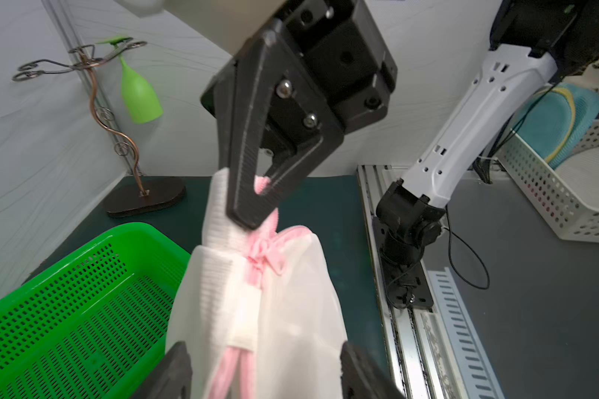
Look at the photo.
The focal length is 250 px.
Input: Find the offset of the bag seen at (257,317) from the fingertip point, expressed in the gripper frame. [centimeters] Answer in JSON. Positive means right and down and forward.
Output: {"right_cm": -0.4, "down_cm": -0.5, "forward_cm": 1.3}
